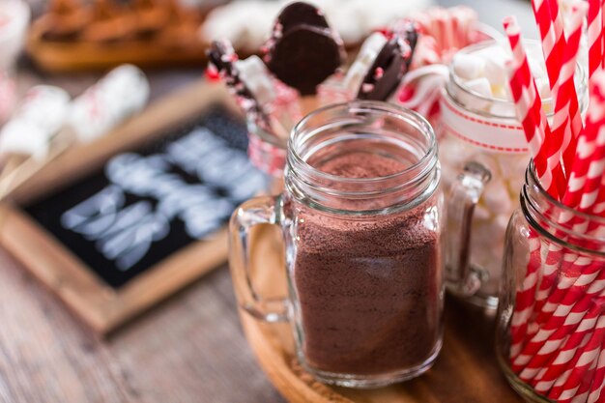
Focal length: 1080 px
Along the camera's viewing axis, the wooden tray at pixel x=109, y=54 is 100 cm out.
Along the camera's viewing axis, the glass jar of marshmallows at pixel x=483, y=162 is 59 cm out.
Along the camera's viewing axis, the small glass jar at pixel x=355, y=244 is 53 cm out.
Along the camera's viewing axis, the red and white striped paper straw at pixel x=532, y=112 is 51 cm out.
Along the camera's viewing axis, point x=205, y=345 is 70 cm out.
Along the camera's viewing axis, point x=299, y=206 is 55 cm out.
